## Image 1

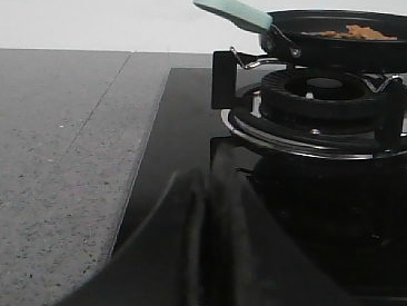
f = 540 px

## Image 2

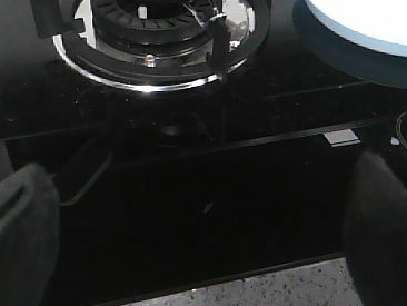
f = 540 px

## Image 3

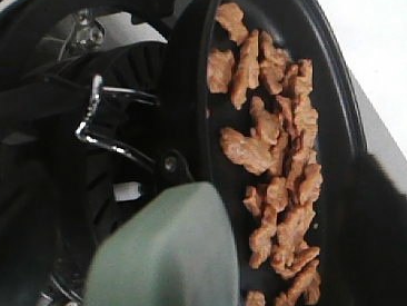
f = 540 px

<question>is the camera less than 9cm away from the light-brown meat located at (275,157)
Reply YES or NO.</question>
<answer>NO.</answer>
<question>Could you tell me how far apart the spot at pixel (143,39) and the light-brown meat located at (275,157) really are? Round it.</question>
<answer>9cm.</answer>
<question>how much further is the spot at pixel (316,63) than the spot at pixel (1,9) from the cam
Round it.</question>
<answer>8cm.</answer>
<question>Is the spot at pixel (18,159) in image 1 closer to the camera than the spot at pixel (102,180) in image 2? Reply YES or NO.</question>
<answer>NO.</answer>
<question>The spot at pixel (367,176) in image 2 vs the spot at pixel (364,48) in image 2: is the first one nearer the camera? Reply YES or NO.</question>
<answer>YES.</answer>
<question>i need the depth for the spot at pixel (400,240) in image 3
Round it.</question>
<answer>9cm.</answer>
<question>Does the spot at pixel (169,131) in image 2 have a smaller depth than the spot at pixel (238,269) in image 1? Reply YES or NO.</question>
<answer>NO.</answer>
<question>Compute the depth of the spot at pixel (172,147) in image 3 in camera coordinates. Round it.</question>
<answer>16cm.</answer>
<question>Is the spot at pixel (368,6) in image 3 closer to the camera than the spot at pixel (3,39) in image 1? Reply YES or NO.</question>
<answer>YES.</answer>
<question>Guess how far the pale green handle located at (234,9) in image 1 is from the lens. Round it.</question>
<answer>37cm.</answer>
